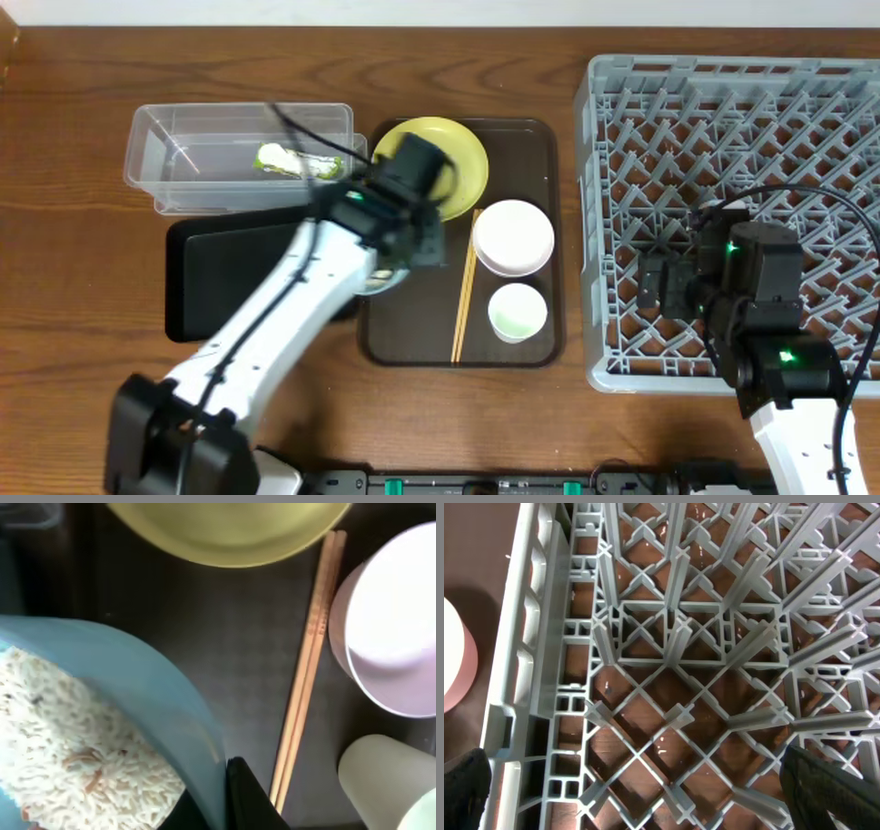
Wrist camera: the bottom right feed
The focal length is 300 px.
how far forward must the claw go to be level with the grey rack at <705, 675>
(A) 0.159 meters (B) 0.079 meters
A
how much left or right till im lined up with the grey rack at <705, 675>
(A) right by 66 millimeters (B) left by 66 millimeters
A
